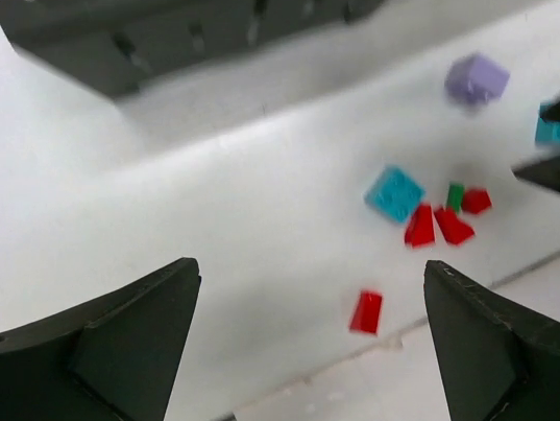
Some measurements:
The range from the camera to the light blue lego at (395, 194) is 30.0 cm.
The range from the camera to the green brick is 32.4 cm.
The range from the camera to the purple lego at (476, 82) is 28.9 cm.
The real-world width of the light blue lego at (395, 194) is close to 3.5 cm.
